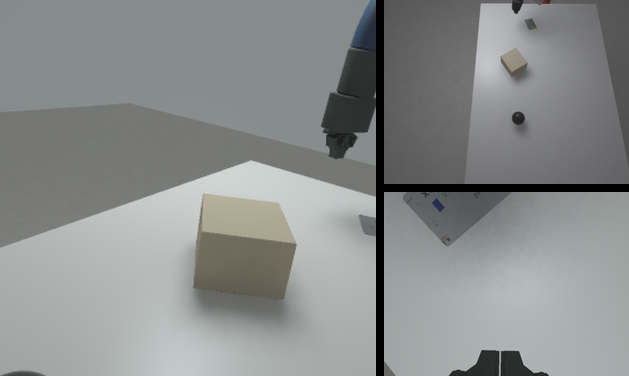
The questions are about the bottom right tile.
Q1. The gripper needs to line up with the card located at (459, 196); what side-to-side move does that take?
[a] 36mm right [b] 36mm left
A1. b

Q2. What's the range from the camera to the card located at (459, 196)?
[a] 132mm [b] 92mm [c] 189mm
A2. c

